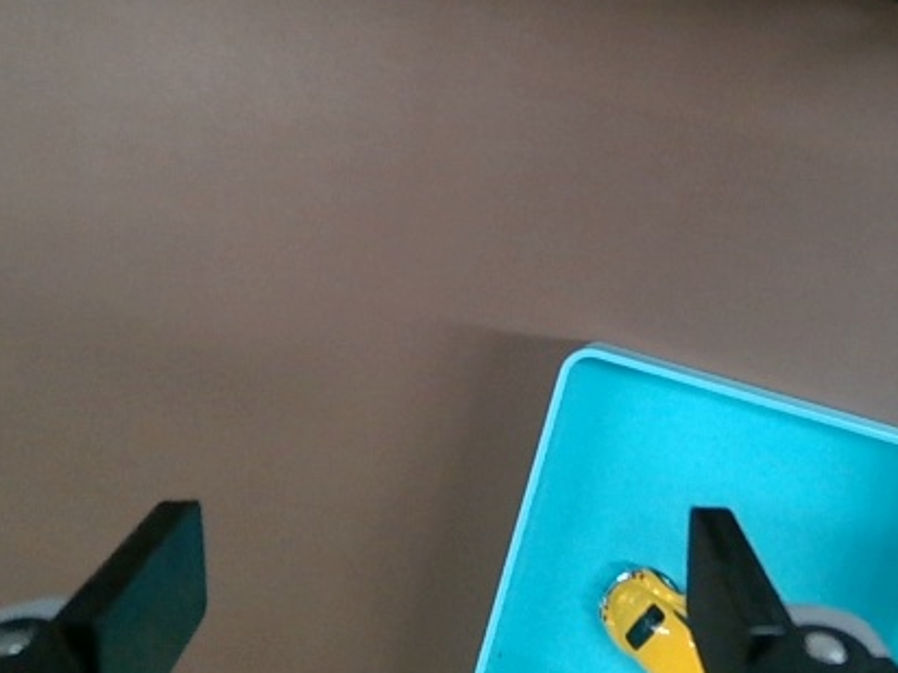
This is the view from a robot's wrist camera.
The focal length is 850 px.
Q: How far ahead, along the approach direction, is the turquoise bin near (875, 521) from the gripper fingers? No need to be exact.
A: 31 centimeters
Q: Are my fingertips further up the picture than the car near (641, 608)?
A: yes
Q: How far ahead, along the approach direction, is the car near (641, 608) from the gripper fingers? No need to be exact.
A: 29 centimeters
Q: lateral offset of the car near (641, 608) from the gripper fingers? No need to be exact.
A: 9 centimeters right
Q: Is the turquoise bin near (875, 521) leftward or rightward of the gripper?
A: right
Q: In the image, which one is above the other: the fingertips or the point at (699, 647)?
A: the fingertips
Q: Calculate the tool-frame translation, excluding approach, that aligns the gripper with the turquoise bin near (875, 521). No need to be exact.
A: 23 centimeters right, 15 centimeters down
